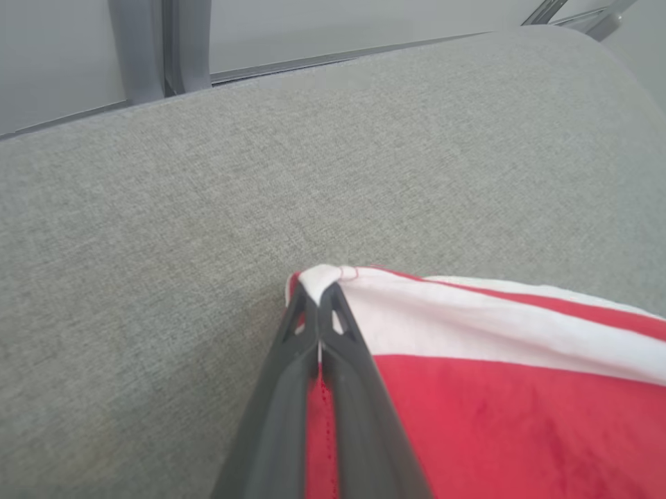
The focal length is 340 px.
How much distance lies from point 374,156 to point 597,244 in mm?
173

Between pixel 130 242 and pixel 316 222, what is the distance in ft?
0.24

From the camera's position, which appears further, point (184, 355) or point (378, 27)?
point (378, 27)

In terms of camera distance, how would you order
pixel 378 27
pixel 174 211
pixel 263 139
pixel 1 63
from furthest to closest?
pixel 378 27
pixel 1 63
pixel 263 139
pixel 174 211

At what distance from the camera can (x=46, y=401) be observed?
0.10m

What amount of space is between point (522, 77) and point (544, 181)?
0.365 ft

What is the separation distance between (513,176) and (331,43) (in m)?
0.48

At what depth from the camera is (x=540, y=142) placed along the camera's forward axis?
25.4 cm

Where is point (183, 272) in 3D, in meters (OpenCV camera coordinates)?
(-0.054, 0.009, 0.123)

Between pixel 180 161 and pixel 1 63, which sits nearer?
pixel 180 161

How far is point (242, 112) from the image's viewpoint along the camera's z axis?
164 mm

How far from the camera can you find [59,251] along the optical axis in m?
0.11

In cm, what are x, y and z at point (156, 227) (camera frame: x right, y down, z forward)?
(-6.6, -0.8, 12.6)

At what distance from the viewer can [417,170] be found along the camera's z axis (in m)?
0.19

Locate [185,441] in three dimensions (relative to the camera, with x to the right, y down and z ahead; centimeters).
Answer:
(-4.5, 5.9, 10.5)

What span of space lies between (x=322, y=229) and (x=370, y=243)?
0.076ft

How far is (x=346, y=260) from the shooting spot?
149mm

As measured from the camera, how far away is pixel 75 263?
0.367 feet

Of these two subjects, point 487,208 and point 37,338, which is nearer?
point 37,338

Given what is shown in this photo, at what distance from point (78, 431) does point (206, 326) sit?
0.149 ft

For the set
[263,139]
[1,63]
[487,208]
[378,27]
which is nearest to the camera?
[263,139]

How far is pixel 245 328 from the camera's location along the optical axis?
0.12 metres

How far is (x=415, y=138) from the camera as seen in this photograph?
0.657 ft
